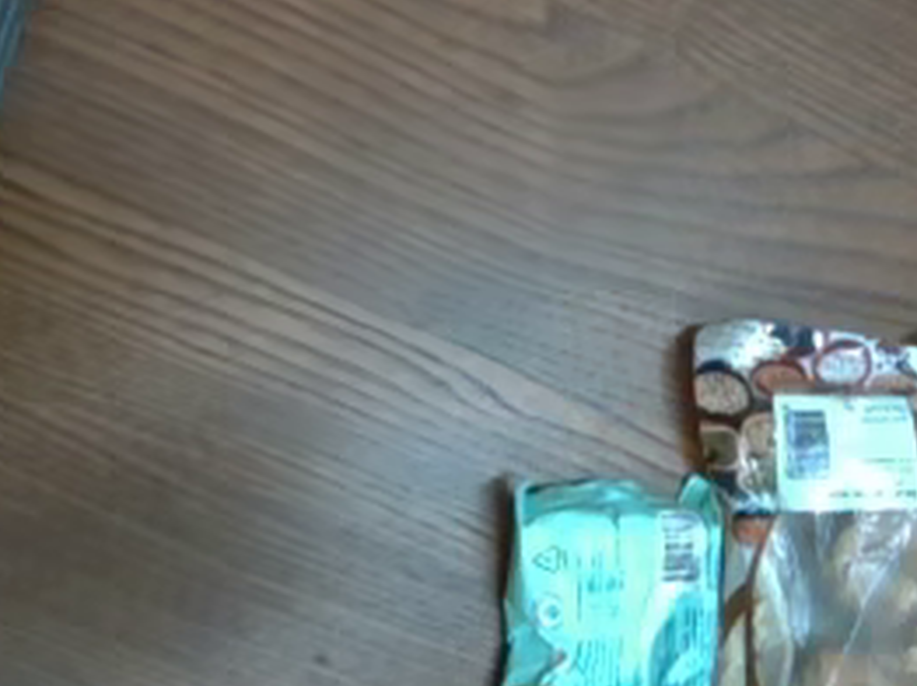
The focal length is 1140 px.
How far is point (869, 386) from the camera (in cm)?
39.0
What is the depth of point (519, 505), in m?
0.378
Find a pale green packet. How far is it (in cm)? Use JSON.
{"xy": [617, 547], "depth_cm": 38.2}
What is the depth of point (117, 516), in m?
0.373
